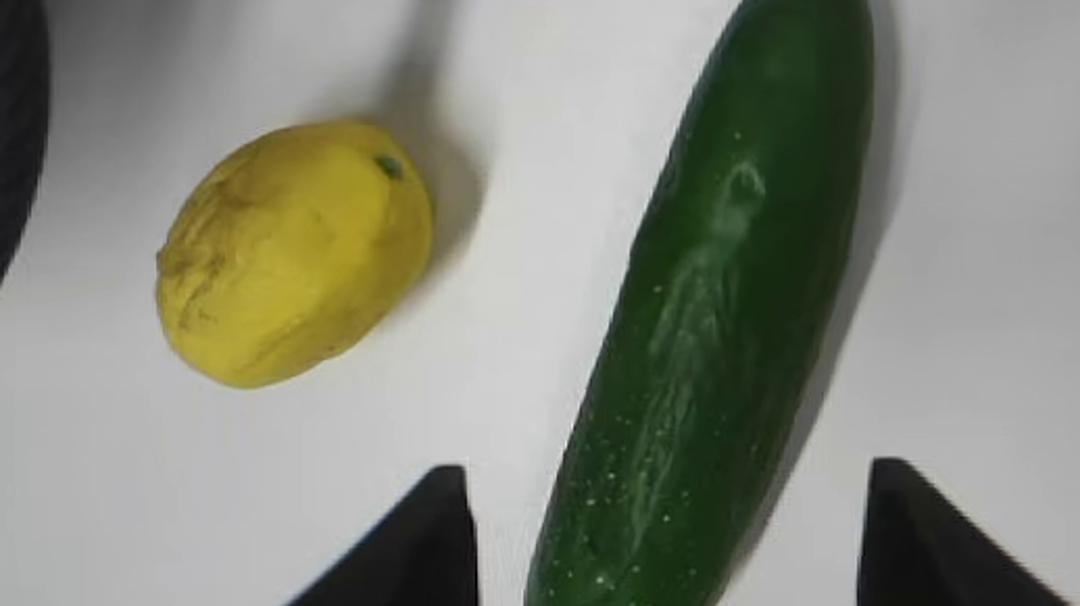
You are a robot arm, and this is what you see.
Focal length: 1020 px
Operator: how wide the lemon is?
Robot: about 60 millimeters
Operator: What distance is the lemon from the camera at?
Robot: about 205 millimeters
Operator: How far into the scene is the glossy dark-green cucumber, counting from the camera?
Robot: about 185 millimeters
